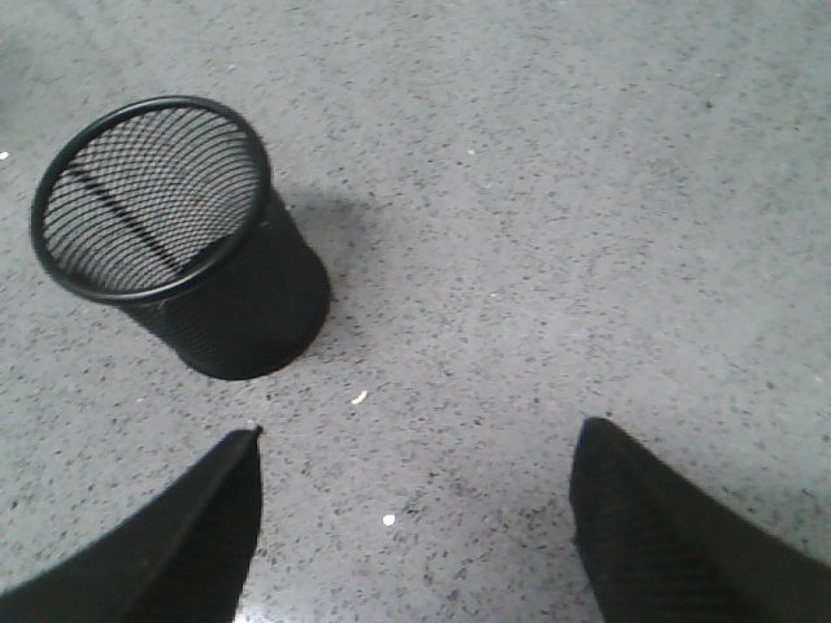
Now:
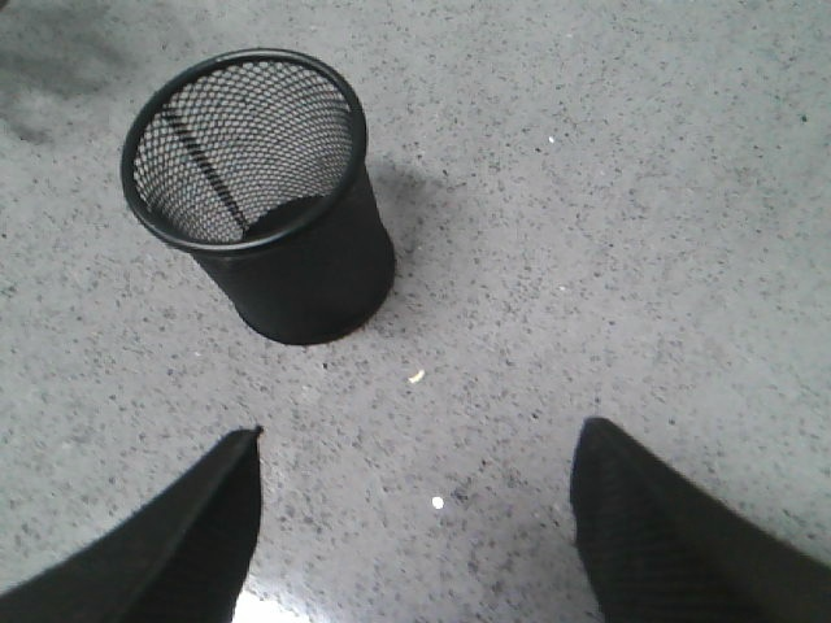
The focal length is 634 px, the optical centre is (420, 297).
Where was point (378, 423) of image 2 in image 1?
[325, 448]
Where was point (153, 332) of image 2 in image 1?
[95, 383]
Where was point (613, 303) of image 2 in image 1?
[543, 303]
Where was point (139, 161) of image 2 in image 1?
[50, 219]
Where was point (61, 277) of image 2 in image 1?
[1, 338]
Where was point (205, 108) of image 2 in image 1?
[115, 160]
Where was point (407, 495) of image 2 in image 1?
[358, 515]
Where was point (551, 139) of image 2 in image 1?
[470, 151]
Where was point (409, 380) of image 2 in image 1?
[353, 402]
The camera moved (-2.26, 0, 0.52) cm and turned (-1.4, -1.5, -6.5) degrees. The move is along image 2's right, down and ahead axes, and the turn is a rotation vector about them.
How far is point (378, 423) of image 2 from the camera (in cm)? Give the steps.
Same point in image 1: (325, 448)
Lens distortion: small
With the camera's turn undone = (325, 448) rotated by (1.4, 1.5, 6.5) degrees = (327, 421)
Disparity in x = 327 - 378 = -51 px
Pixels from centre = 327 - 420 = -93 px
Depth = (focal length * move right - pixels from centre * move ahead) / disparity = (634 * (-2.26) - (-93) * 0.52) / (-51) = (-1432.84 - (-48.36)) / (-51) = -1384.48 / (-51) = 27.1 cm
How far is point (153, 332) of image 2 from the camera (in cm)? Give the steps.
Same point in image 1: (95, 383)
Lens distortion: small
With the camera's turn undone = (95, 383) rotated by (1.4, 1.5, 6.5) degrees = (110, 330)
Disparity in x = 110 - 153 = -43 px
Pixels from centre = 110 - 420 = -310 px
Depth = (focal length * move right - pixels from centre * move ahead) / disparity = (634 * (-2.26) - (-310) * 0.52) / (-43) = (-1432.84 - (-161.2)) / (-43) = -1271.64 / (-43) = 29.6 cm
